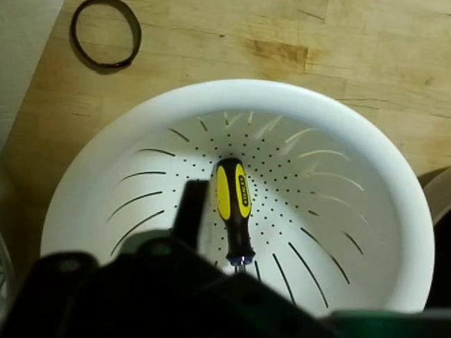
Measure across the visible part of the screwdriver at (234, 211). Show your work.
Real size ≈ 9.5 cm
Opposite edges: (223, 159), (246, 265)
Size in the image = √((246 − 223)² + (265 − 159)²) = 108 px
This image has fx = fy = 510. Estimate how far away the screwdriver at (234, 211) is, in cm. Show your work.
Depth = focal length × real size ÷ size in the image = 510 × 9.5 ÷ 108 = 44.9 cm
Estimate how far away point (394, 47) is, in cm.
45.2
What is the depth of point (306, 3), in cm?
43.9
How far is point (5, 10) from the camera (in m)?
0.425
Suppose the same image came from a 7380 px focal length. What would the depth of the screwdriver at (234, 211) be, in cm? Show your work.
Depth = focal length × real size ÷ size in the image = 7380 × 9.5 ÷ 108 = 649.2 cm
